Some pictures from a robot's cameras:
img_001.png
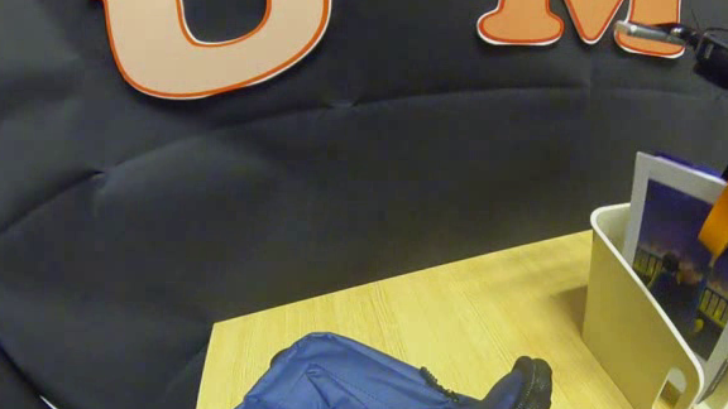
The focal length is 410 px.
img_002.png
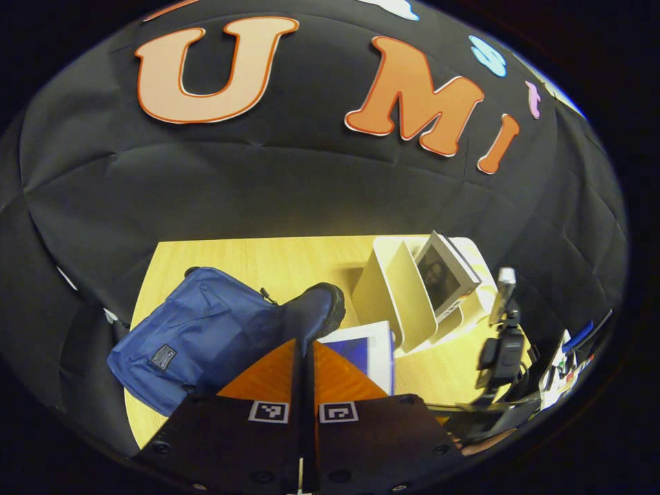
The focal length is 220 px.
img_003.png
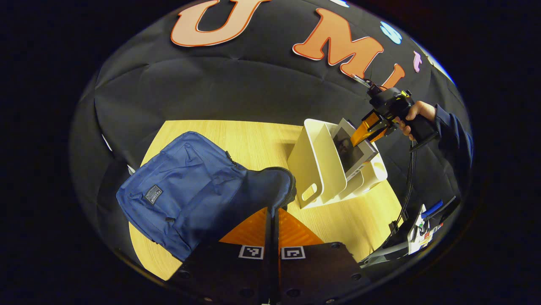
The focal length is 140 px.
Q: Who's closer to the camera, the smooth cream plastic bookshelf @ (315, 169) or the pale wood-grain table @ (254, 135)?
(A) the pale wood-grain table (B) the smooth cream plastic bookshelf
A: B
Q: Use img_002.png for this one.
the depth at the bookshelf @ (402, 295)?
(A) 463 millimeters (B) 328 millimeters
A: A
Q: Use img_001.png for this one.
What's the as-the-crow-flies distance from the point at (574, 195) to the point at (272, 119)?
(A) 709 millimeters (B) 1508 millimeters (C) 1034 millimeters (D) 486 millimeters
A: D
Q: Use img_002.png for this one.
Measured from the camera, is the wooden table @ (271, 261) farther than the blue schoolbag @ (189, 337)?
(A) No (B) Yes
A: B
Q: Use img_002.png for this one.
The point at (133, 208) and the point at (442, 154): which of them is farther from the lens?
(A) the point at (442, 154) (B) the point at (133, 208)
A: A
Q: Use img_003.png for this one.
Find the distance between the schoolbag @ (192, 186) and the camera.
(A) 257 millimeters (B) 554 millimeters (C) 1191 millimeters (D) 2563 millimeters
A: A
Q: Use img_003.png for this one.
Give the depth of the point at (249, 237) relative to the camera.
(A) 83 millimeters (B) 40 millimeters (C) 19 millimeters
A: A
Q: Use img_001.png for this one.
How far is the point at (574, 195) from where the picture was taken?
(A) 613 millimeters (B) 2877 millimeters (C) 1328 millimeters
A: A
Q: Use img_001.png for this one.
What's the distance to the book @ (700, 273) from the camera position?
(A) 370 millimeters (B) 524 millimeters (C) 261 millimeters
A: C
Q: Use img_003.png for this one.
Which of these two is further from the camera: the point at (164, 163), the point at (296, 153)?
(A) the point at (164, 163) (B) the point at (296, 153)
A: B
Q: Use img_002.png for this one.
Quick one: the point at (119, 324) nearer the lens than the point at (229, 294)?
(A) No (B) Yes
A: A
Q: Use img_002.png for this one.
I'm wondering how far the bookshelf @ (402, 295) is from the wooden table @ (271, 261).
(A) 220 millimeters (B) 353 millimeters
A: B
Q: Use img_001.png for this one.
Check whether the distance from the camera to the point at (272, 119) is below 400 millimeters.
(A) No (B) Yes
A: A
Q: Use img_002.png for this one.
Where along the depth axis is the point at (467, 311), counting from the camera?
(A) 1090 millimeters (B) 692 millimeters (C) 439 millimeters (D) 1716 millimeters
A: C
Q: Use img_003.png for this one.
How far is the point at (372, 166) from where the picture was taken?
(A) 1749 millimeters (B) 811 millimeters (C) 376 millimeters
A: C
